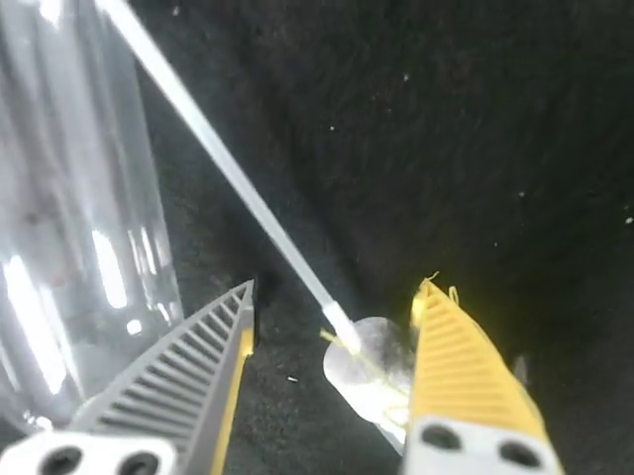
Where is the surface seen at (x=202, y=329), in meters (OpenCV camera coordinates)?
(-0.024, 0.023, 0.104)

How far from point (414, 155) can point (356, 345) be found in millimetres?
53

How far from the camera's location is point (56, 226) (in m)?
0.119

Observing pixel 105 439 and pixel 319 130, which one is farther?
pixel 319 130

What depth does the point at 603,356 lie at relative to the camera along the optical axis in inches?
5.33

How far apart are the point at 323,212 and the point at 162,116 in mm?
46

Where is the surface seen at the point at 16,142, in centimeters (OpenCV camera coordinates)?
(-7.1, -2.2, 11.1)

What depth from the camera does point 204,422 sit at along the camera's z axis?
8.4 centimetres

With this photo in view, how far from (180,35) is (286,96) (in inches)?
1.08

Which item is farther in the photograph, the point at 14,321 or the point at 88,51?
the point at 14,321

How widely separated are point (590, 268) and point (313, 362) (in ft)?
0.271

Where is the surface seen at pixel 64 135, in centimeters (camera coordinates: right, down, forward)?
(-5.9, -2.4, 11.1)

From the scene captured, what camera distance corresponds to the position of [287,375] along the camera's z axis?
138 millimetres

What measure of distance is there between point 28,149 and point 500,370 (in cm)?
11.9

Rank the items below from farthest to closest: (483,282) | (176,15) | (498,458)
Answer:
(483,282) > (176,15) > (498,458)

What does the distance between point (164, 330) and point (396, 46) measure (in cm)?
9.9

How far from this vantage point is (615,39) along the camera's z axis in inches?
4.08

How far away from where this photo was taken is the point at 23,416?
141 mm

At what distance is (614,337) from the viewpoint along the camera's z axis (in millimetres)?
133

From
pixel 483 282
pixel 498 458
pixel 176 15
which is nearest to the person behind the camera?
pixel 498 458

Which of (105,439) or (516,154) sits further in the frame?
(516,154)

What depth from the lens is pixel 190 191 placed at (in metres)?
0.116

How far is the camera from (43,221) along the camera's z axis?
119 millimetres
